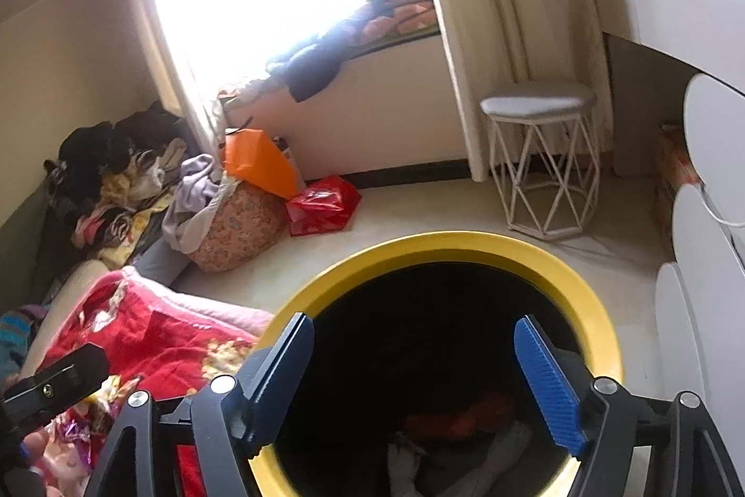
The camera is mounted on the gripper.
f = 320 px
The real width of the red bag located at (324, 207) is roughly 36 centimeters.
